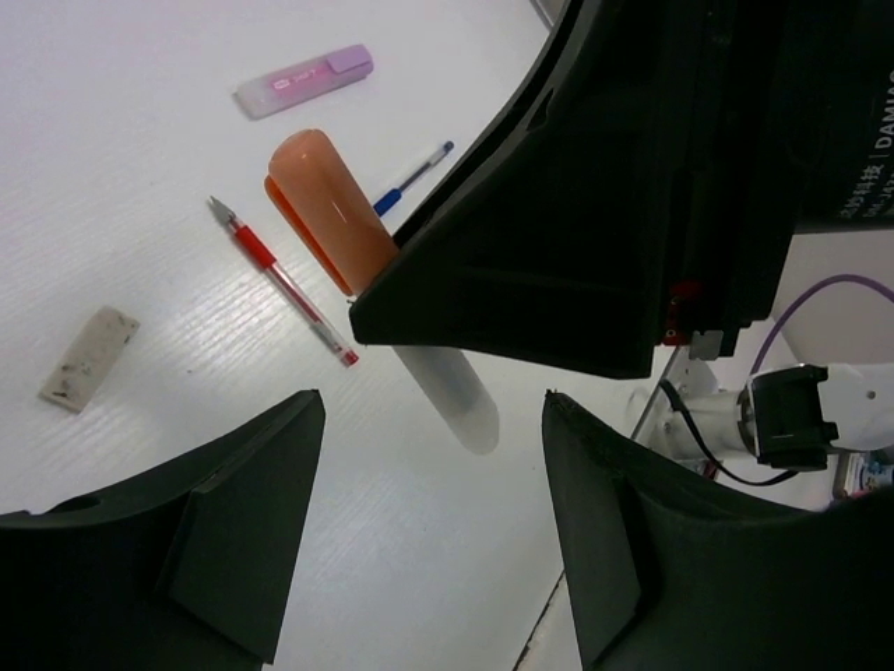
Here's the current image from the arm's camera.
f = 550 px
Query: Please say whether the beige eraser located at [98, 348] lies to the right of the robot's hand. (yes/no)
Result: No
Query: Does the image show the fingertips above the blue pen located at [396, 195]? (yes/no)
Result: No.
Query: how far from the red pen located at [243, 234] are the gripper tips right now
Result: It's 0.246 m.
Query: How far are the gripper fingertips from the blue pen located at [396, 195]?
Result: About 0.305 m from the blue pen located at [396, 195].
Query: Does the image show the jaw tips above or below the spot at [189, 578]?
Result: In the image, the jaw tips are above the spot at [189, 578].
